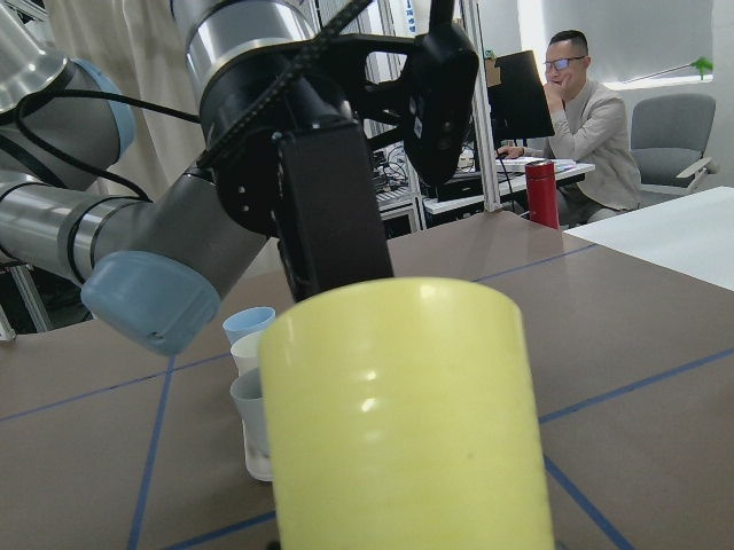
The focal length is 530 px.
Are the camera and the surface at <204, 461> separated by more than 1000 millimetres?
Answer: no
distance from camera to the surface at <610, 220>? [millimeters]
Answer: The depth is 1423 millimetres.
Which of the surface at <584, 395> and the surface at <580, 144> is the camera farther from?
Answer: The surface at <580, 144> is further.
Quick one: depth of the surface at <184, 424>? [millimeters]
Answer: Roughly 705 millimetres.
